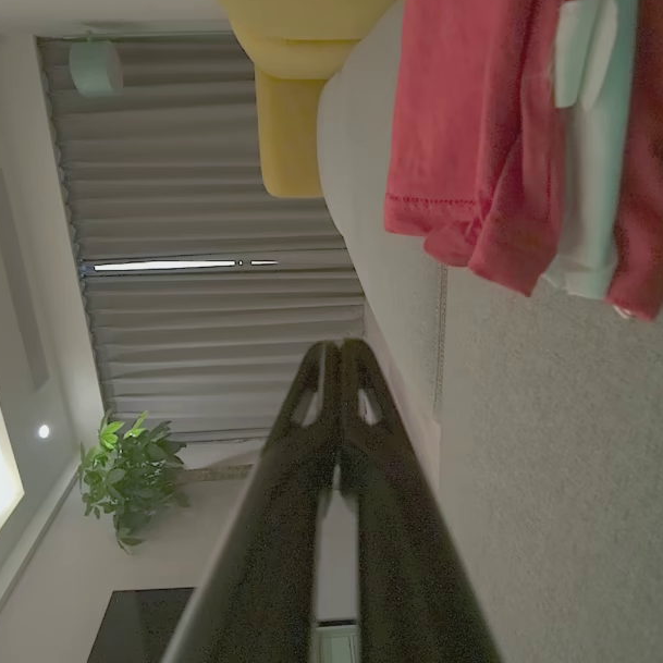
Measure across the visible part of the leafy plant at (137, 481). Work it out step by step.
Physical span ≈ 55.8 cm
Edges: (86, 487), (177, 477)
Span in the image = √((177 − 86)² + (487 − 477)²) = 92 px
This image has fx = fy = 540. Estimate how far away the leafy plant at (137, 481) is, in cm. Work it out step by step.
Distance = focal length × physical span ÷ span in the image = 540 × 55.8 ÷ 92 = 327.5 cm
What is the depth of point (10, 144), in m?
3.398
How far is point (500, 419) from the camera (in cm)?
28.4
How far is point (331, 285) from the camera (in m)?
3.919
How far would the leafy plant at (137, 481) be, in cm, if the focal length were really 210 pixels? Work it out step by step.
Distance = focal length × physical span ÷ span in the image = 210 × 55.8 ÷ 92 = 127.4 cm
